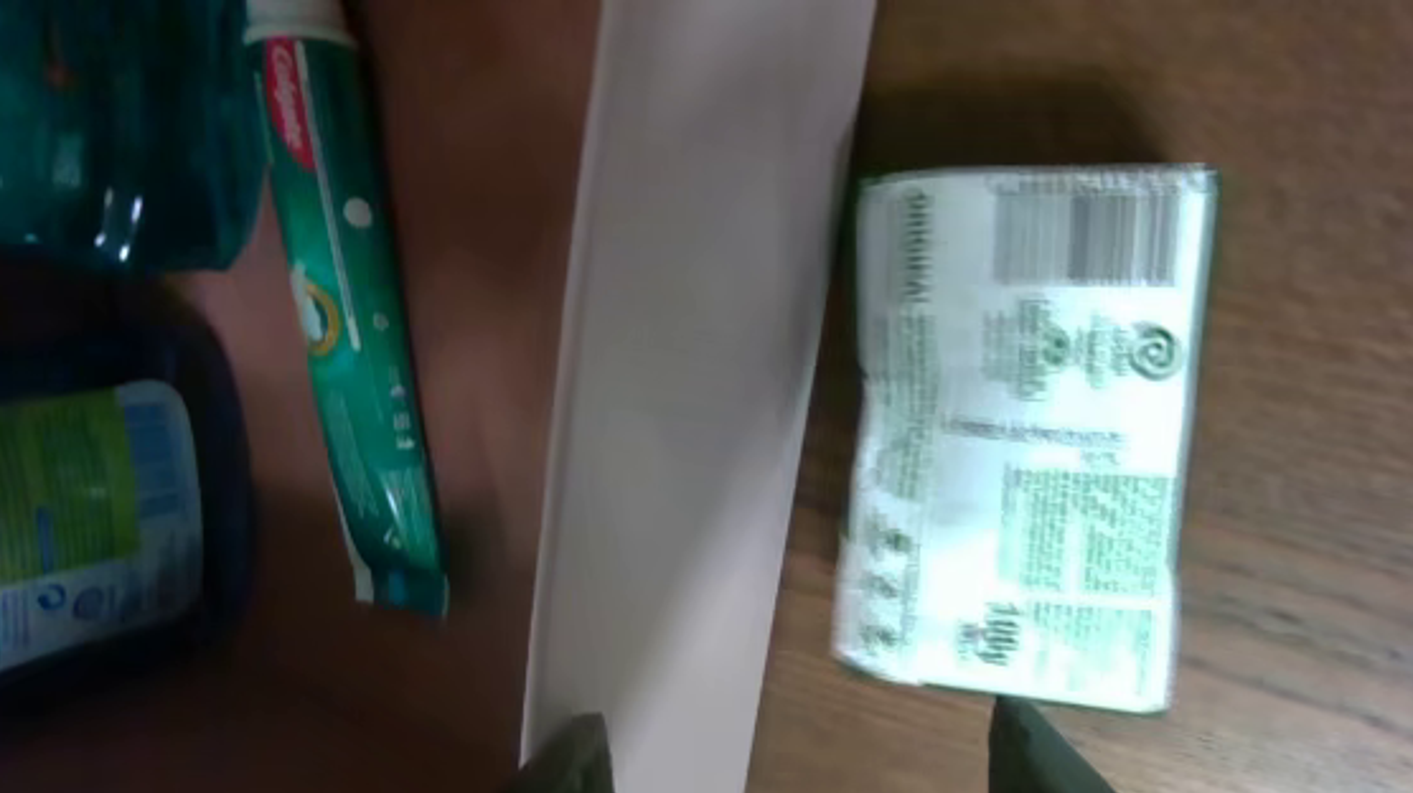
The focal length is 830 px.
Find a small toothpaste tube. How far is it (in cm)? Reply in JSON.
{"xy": [298, 39], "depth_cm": 16.7}
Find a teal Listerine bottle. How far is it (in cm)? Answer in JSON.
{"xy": [110, 125], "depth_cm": 16.0}
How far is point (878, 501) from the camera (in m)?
0.14
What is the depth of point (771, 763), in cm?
18.6
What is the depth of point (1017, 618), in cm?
13.4
